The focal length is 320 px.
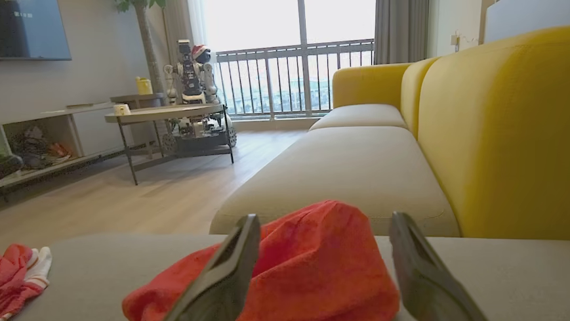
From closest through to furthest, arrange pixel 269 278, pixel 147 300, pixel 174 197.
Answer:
pixel 269 278
pixel 147 300
pixel 174 197

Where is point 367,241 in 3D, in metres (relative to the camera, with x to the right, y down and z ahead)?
(0.069, 0.068, 0.264)

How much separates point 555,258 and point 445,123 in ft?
1.73

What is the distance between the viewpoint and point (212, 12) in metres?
3.58

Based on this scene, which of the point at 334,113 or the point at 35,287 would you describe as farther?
the point at 334,113

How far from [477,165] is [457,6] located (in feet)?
5.72

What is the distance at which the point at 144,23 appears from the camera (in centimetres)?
301.4

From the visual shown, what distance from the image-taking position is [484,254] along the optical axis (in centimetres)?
39.3

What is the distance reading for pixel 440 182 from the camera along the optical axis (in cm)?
83.2

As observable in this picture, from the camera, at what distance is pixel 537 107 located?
0.46m

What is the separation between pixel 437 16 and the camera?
2451 millimetres

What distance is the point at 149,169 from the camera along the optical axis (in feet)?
7.85

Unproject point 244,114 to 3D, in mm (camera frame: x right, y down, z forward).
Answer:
(-445, -524, 3801)

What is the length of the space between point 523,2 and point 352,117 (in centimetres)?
92.3

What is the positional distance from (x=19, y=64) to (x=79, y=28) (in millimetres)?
563

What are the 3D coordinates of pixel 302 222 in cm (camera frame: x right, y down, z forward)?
(1.5, 5.0, 26.1)

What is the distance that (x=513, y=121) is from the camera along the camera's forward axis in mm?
486

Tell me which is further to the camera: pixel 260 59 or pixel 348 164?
pixel 260 59

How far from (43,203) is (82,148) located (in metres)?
0.47

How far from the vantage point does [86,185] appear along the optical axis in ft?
7.14

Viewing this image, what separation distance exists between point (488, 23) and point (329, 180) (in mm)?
1228

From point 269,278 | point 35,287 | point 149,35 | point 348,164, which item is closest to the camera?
point 269,278

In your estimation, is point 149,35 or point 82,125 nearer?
point 82,125
